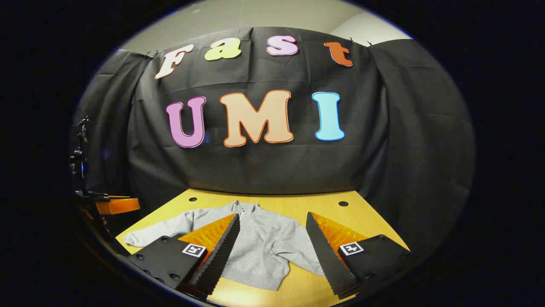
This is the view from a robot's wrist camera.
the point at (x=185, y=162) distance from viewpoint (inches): 28.1
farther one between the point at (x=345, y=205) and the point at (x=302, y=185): point at (x=302, y=185)
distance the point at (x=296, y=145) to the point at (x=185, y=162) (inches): 26.1
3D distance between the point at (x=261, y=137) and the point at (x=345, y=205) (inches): 23.3
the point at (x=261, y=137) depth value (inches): 27.3
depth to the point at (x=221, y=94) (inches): 24.7
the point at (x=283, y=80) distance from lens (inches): 24.9
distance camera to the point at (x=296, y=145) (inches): 27.4
